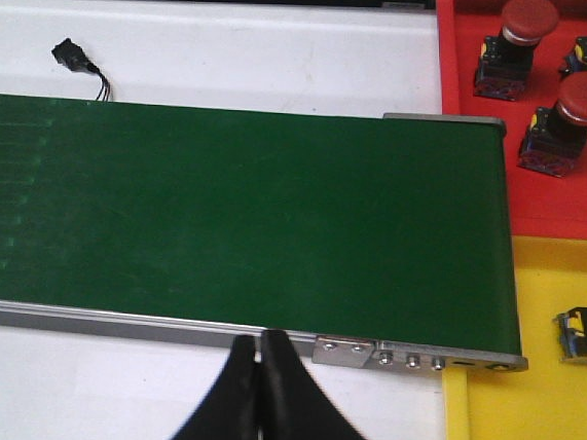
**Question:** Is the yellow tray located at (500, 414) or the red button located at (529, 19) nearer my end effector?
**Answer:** yellow tray

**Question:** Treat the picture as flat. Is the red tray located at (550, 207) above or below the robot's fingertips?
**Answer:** Above

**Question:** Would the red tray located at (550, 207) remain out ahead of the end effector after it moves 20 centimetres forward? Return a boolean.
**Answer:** True

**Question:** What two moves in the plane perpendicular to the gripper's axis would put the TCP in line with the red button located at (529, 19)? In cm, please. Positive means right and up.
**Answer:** (18.5, 8.6)

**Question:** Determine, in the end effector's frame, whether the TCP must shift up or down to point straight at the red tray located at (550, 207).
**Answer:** down

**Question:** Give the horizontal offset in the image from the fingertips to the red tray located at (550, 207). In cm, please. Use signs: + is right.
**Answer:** 21.2

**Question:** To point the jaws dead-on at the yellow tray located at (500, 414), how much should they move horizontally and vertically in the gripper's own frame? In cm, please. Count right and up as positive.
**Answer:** (14.8, -14.9)

